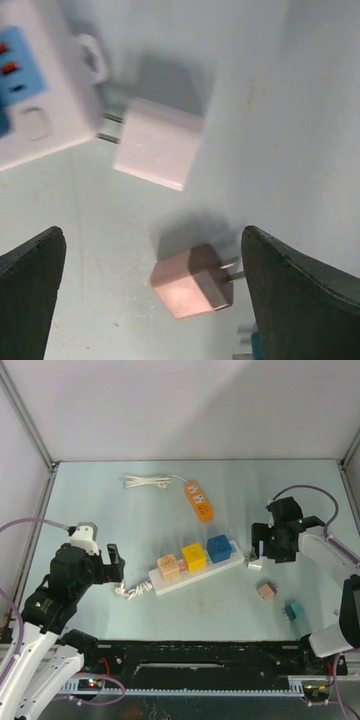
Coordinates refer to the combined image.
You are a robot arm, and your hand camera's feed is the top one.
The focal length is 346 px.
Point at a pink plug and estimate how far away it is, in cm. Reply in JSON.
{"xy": [190, 282], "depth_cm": 22.4}
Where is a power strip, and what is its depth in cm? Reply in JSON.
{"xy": [44, 120], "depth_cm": 18.9}
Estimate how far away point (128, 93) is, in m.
0.20
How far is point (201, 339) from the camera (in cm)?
28.4
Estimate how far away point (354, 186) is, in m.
0.20
